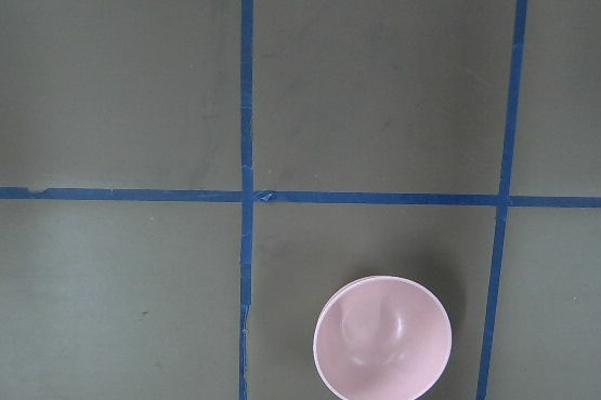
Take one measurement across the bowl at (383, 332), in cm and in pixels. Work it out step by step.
Physical size ≈ 11.8 cm
Edges: (313, 342), (451, 342)
Size in pixels = 451 − 313 = 138 px
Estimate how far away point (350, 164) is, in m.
0.446
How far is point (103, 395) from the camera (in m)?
0.474
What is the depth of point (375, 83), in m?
0.434
